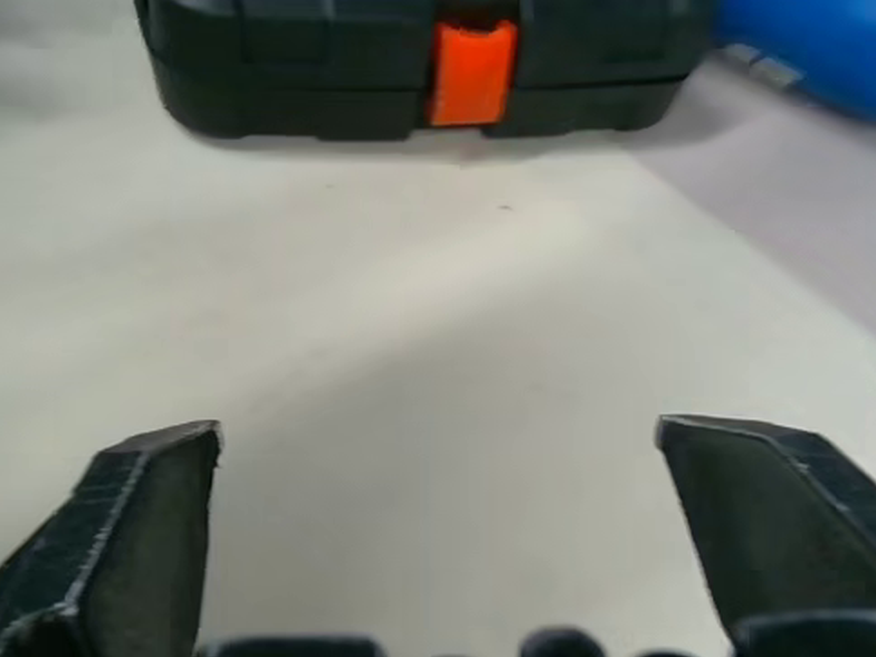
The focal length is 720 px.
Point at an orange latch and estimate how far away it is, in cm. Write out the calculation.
Pixel: (471, 58)
Edge pixels: (469, 123), (476, 29)
Size in pixels = sqrt((476 - 469)^2 + (123 - 29)^2) = 94 px
Actual size ≈ 3.2 cm
Distance from the camera = focal length * actual size / size in pixels = 720 * 3.2 / 94 = 24.5 cm
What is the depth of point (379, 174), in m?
0.260
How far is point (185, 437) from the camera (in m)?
0.086
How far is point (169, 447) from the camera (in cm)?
8.0
